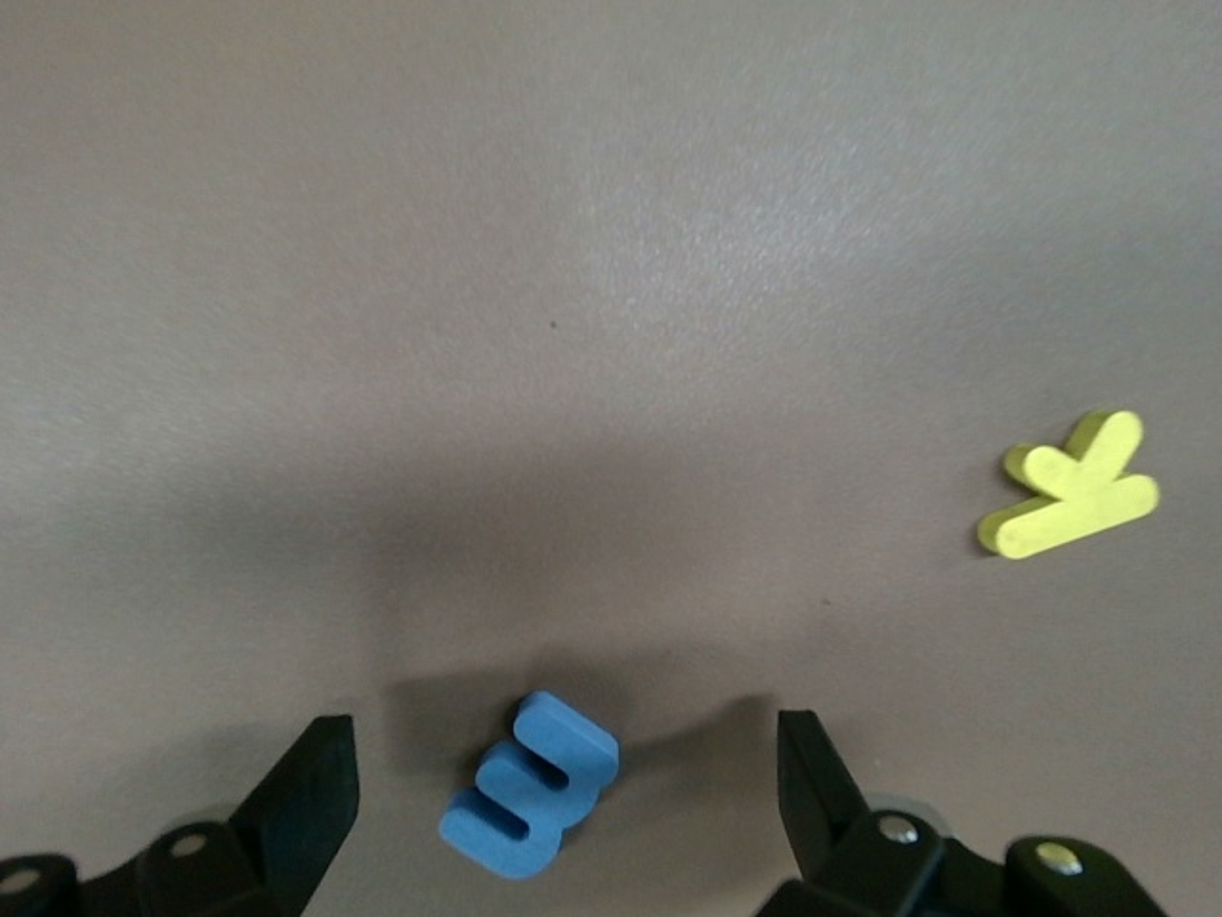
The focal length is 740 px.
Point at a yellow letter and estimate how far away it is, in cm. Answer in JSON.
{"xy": [1074, 490], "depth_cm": 14.7}
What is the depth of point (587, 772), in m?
0.151
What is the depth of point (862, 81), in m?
0.145
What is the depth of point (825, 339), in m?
0.150
